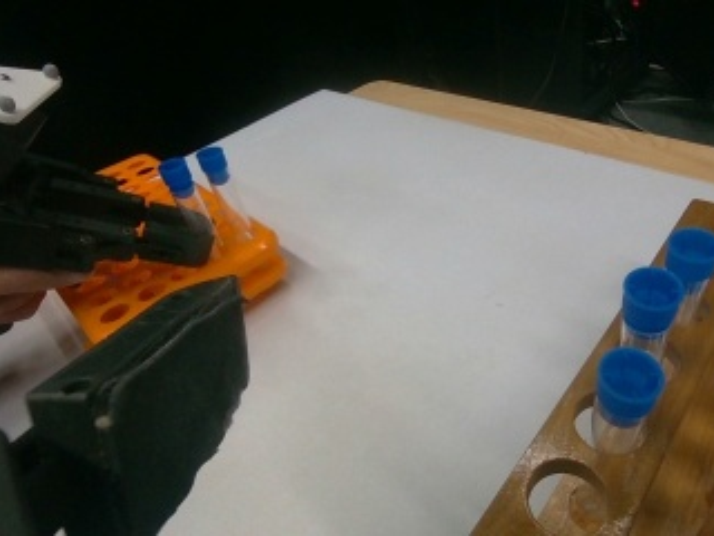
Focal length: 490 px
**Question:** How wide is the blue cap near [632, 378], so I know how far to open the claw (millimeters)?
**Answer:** around 16mm

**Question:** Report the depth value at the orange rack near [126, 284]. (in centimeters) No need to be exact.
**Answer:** around 31cm

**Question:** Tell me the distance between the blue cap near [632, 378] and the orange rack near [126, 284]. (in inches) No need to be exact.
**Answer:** around 12in

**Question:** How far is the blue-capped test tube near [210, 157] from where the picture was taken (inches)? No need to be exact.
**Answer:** around 11in

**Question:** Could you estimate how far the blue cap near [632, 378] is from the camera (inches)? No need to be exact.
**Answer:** around 5in

